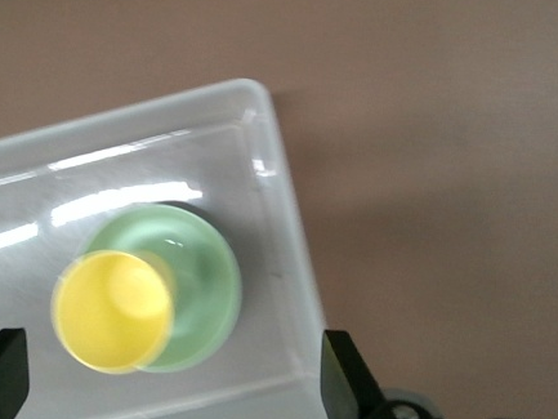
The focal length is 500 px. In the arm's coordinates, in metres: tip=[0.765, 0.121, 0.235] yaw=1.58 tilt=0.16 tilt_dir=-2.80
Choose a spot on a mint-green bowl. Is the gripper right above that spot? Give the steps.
Mint-green bowl: pixel (195, 276)
Spot straight below the gripper: (210, 269)
Error right in the image ≈ -0.012 m
Error up in the image ≈ -0.006 m
Image right, in the arm's axes = (cos(yaw), sin(yaw)) = (cos(1.58), sin(1.58)) = (-0.009, 1.000)
Image up, in the arm's axes = (-sin(yaw), cos(yaw)) = (-1.000, -0.009)
Move = error right × image right + error up × image up = -0.012 × (-0.009, 1.000) + (-0.006) × (-1.000, -0.009) = (0.006, -0.012) m
Goal = tip + move = (0.765, 0.121) + (0.006, -0.012) = (0.771, 0.109) m
Distance to move = √(0.006² + (-0.012)²) = 0.013 m
Lined up (within 0.02 m)? 0.013 < 0.02, so yes
